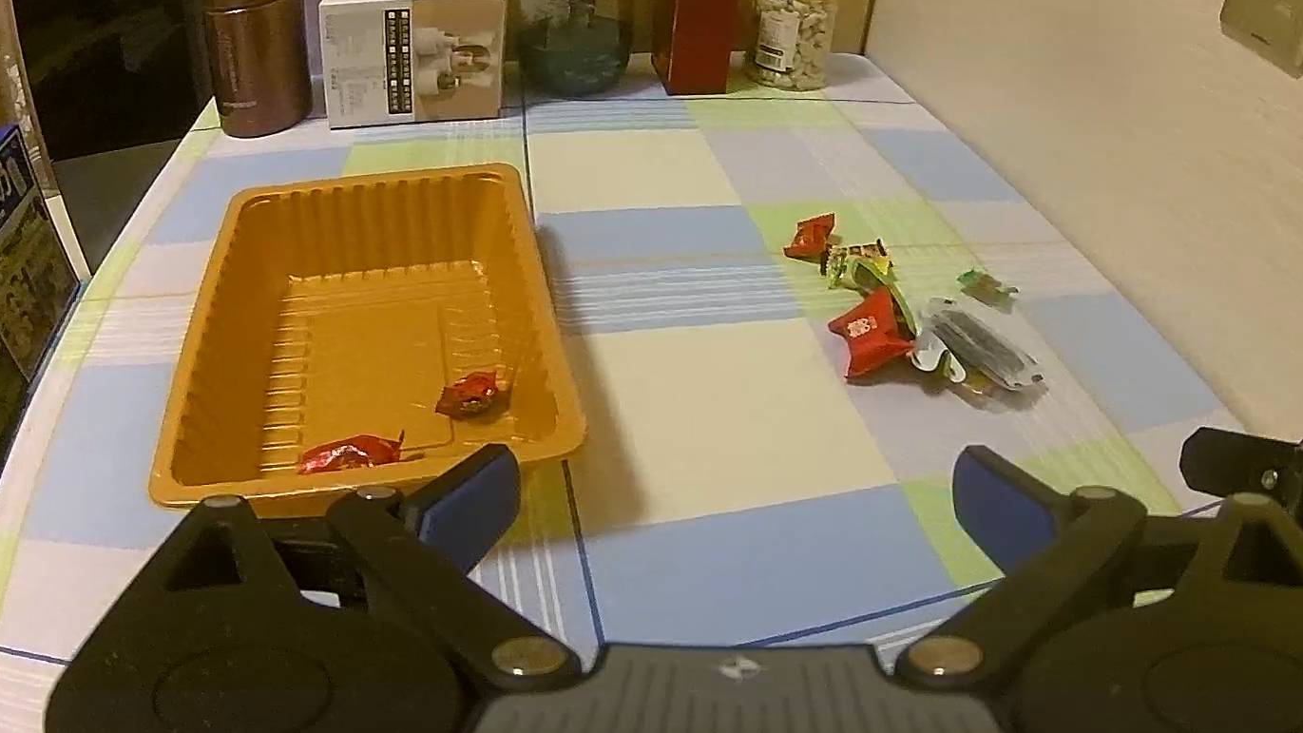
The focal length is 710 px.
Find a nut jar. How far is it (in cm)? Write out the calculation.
Pixel: (793, 27)
Edge pixels: (755, 24), (833, 25)
Size in the image = sqrt((833 - 755)**2 + (25 - 24)**2) = 78 px
Actual size ~ 9.0 cm
Depth = focal length * actual size / size in the image = 710 * 9.0 / 78 = 81.9 cm
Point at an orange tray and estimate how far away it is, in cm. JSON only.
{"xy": [235, 250], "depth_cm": 37.4}
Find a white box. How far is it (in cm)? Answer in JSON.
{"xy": [412, 46], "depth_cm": 61.0}
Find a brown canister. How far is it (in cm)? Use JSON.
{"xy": [256, 36], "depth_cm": 55.6}
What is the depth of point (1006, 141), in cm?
70.1
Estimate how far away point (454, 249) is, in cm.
48.9
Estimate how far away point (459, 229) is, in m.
0.486
